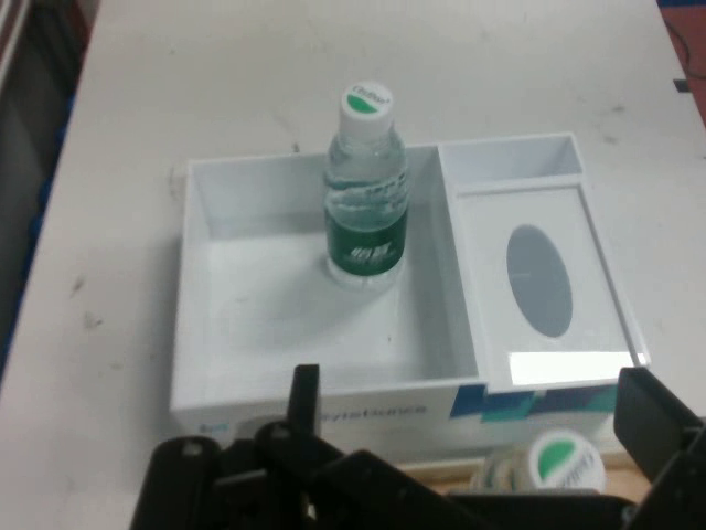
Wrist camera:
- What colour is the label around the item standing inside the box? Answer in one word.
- Green
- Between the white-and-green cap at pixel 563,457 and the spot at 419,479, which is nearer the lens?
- The white-and-green cap at pixel 563,457.
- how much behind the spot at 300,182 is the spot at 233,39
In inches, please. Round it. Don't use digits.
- Five inches.
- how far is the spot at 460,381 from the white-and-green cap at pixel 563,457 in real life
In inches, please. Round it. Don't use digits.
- Five inches.
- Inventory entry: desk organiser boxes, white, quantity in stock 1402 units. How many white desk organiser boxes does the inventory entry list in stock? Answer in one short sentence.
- The entry lists 1402 units in stock.
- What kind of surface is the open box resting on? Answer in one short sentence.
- It is resting on a white tabletop with some marks on it.
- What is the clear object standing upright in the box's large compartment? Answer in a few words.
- A plastic water bottle
